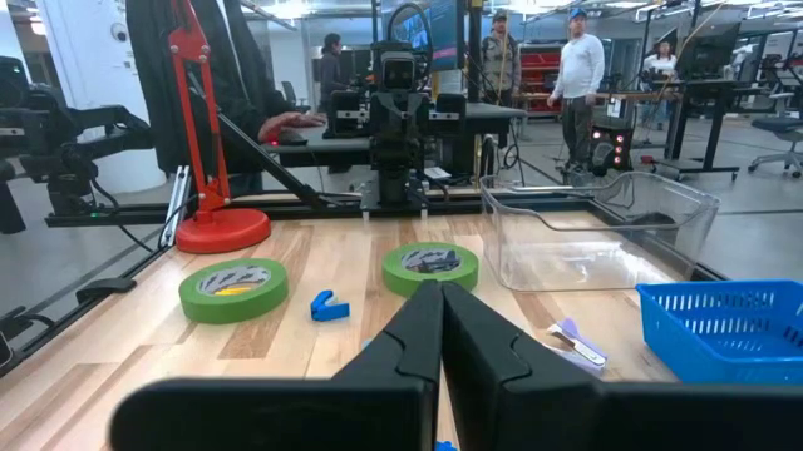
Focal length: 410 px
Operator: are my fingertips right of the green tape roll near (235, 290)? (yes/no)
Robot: yes
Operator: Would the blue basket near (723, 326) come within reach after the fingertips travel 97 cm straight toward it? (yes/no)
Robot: yes
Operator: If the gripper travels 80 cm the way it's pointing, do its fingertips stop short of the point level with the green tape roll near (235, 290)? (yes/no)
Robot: no
